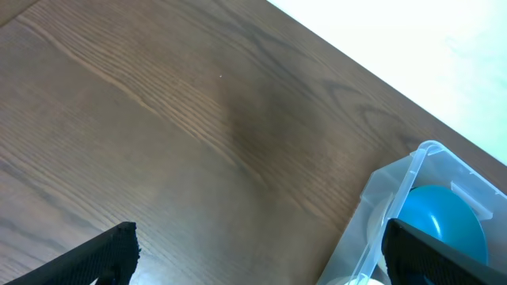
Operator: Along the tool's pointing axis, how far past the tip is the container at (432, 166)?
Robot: 0.279 meters
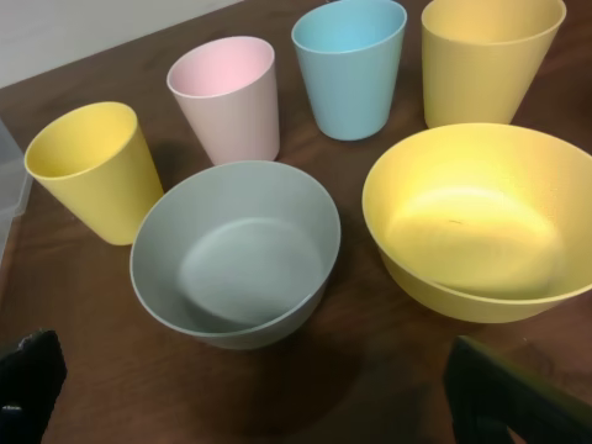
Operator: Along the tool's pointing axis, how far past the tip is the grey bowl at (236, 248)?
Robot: 0.169 meters
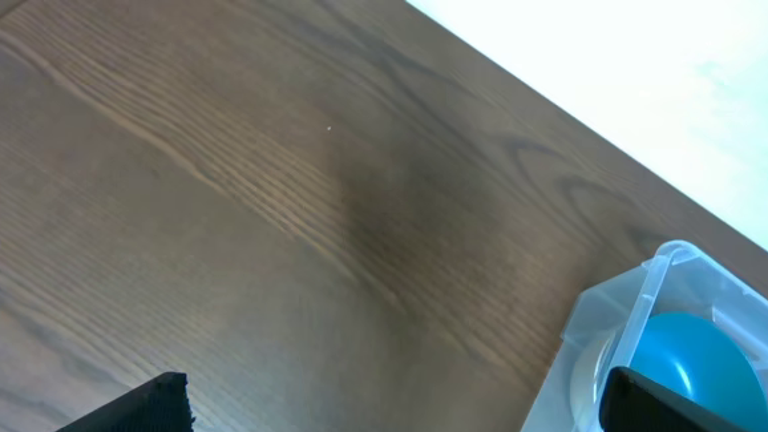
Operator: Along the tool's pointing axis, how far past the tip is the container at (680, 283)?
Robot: 0.281 meters
